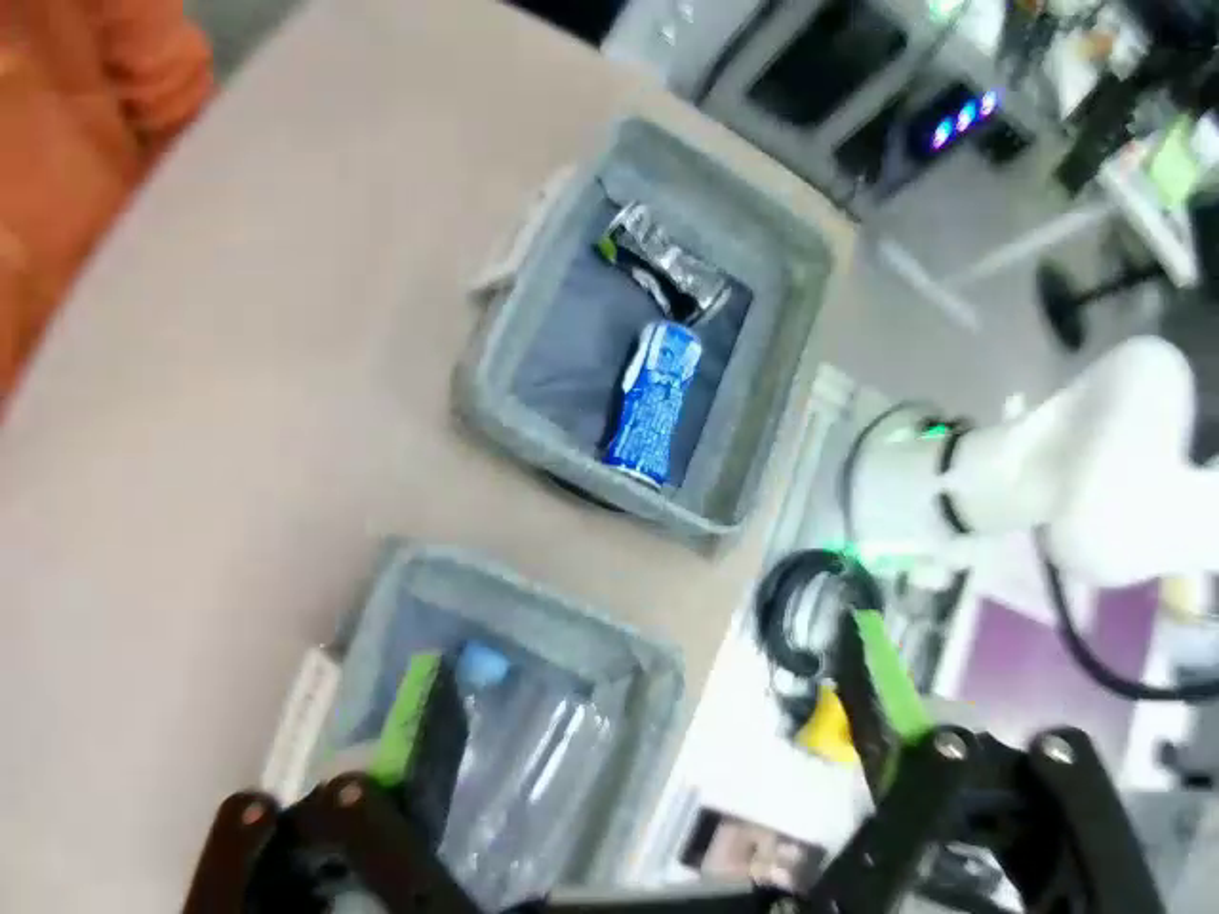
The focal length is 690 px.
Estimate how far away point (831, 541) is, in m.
0.767
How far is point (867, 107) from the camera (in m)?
1.402
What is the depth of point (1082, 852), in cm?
6.5
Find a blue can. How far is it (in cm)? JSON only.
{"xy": [661, 366], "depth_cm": 51.2}
